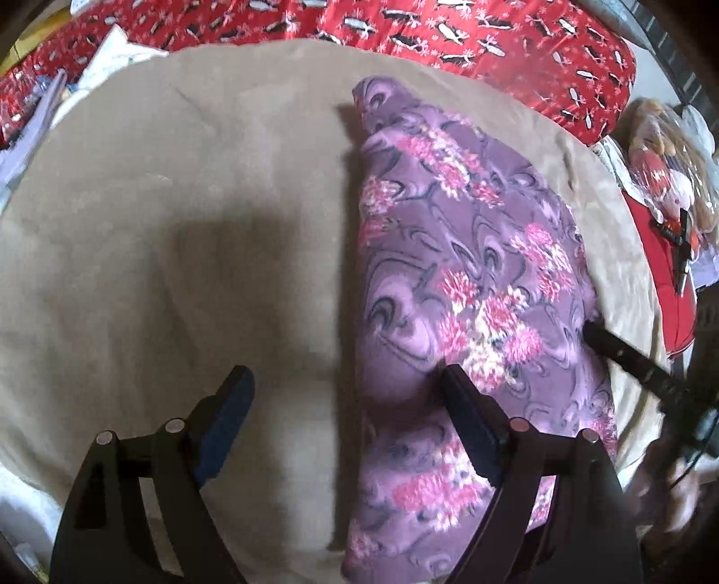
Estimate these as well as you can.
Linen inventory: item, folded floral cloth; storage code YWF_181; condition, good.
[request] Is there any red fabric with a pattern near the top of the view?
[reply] Yes, there is red patterned fabric along the top.
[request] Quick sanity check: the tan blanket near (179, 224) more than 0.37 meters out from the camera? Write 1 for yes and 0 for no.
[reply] 0
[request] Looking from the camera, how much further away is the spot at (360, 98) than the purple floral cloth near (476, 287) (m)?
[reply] 0.030 meters
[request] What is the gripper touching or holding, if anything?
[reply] One of its fingers appears to be on or just over the purple floral cloth, but it's hard to tell if it's gripping it.
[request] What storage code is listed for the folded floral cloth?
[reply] YWF_181
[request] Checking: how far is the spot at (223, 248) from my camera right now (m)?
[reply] 0.147 meters
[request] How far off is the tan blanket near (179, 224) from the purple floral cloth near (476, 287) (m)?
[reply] 0.176 meters
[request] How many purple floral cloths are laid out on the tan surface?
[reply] There is one purple floral cloth.
